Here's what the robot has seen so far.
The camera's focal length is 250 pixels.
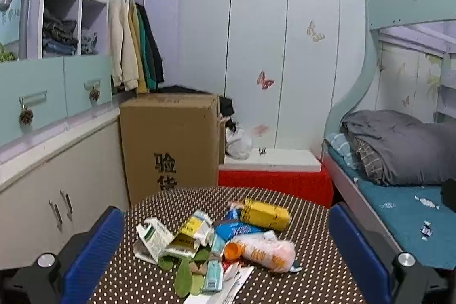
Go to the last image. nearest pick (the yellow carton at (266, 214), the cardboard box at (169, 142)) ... The yellow carton
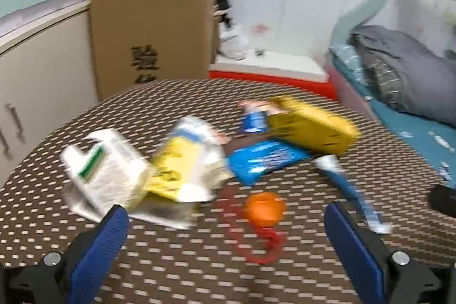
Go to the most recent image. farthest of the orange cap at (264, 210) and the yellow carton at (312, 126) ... The yellow carton
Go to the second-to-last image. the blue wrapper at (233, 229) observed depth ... 0.444 meters
